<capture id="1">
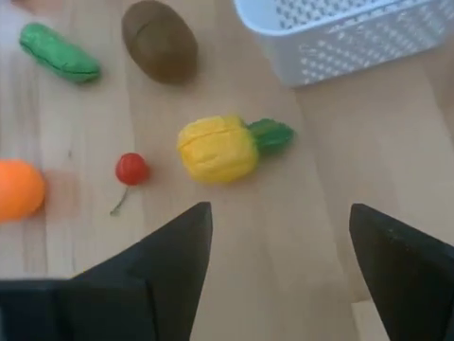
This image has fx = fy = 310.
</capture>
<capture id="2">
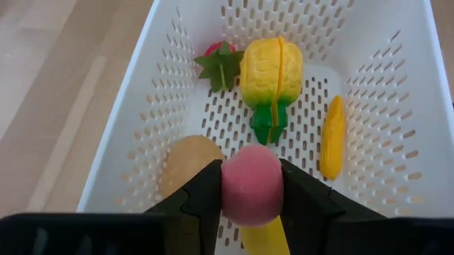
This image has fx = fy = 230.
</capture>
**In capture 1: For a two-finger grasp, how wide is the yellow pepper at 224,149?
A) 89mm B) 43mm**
B)

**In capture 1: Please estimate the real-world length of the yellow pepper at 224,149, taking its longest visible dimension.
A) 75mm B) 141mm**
A)

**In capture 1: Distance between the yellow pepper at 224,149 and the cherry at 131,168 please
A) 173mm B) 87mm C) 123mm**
B)

